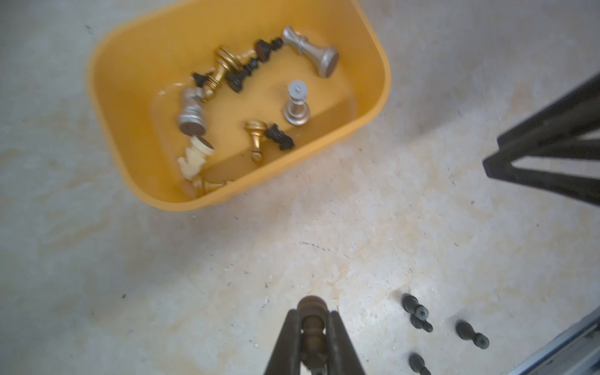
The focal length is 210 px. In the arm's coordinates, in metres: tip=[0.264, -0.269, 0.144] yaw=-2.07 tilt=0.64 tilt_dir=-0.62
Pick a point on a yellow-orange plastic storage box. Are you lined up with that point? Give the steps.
Yellow-orange plastic storage box: at (147, 57)
Where the gripper would land if lowered straight down: (305, 314)
Error right in the image ~ -0.148 m
Error up in the image ~ 0.194 m
Image right, in the arm's axes = (cos(yaw), sin(yaw)) = (cos(-2.07), sin(-2.07)) = (-0.479, -0.878)
Image up, in the arm's axes = (-sin(yaw), cos(yaw)) = (0.878, -0.479)
Move = error right * image right + error up * image up = -0.148 * (-0.479, -0.878) + 0.194 * (0.878, -0.479) = (0.241, 0.037) m
New position = tip + move = (0.264, -0.269) + (0.241, 0.037) = (0.505, -0.232) m
Length of the move = sqrt(0.241**2 + 0.037**2) = 0.244 m
Lined up (within 0.02 m)? 0.244 >= 0.02, so no
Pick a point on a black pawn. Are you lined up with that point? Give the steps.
Black pawn: at (263, 47)
Where the gripper would land if lowered straight down: (305, 314)
Error right in the image ~ -0.037 m
Error up in the image ~ 0.227 m
Image right, in the arm's axes = (cos(yaw), sin(yaw)) = (cos(-2.07), sin(-2.07)) = (-0.479, -0.878)
Image up, in the arm's axes = (-sin(yaw), cos(yaw)) = (0.878, -0.479)
Move = error right * image right + error up * image up = -0.037 * (-0.479, -0.878) + 0.227 * (0.878, -0.479) = (0.217, -0.076) m
New position = tip + move = (0.264, -0.269) + (0.217, -0.076) = (0.481, -0.345) m
Length of the move = sqrt(0.217**2 + (-0.076)**2) = 0.230 m
Lined up (within 0.02 m)? 0.230 >= 0.02, so no
